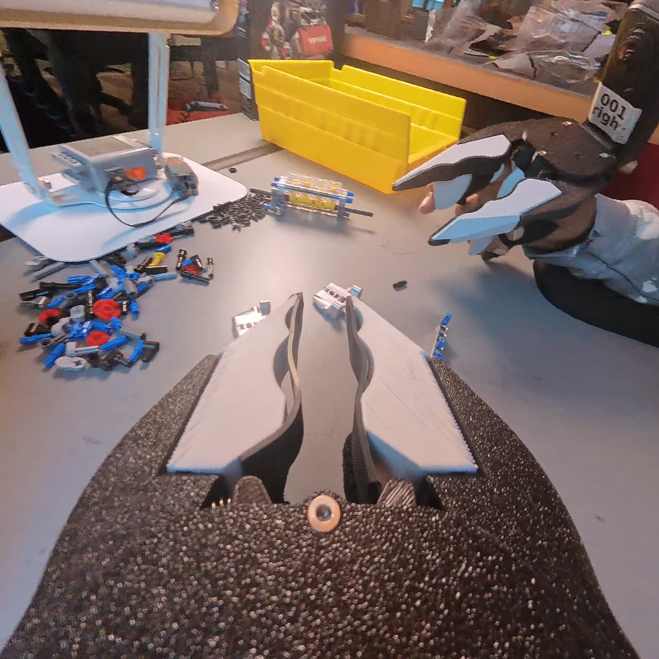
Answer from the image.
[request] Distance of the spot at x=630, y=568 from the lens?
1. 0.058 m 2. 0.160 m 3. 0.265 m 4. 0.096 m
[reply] 2. 0.160 m
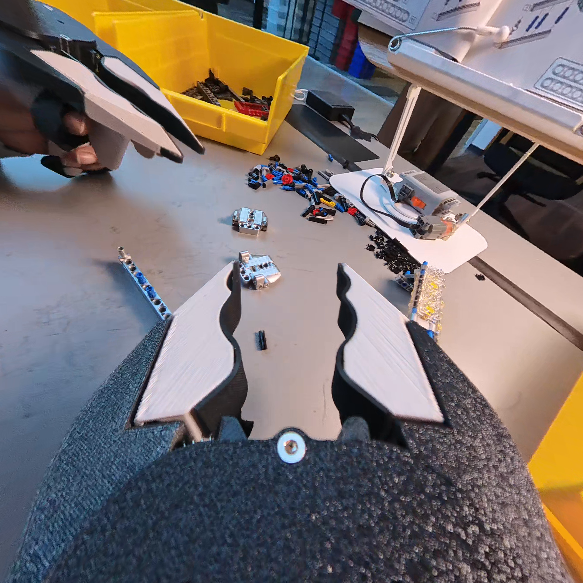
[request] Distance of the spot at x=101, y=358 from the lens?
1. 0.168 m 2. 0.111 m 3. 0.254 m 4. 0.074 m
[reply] 1. 0.168 m
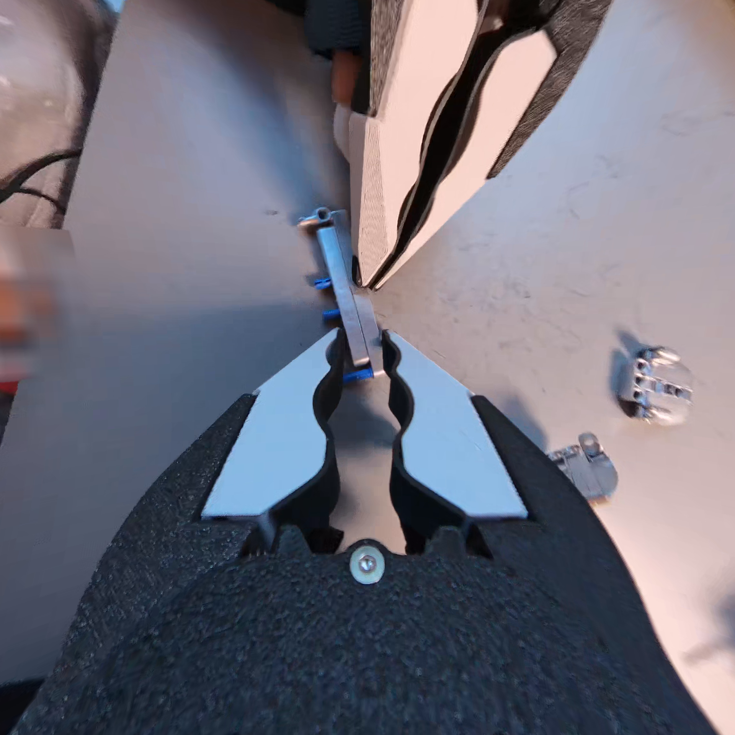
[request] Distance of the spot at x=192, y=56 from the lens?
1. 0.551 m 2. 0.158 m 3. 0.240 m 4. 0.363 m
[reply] 2. 0.158 m
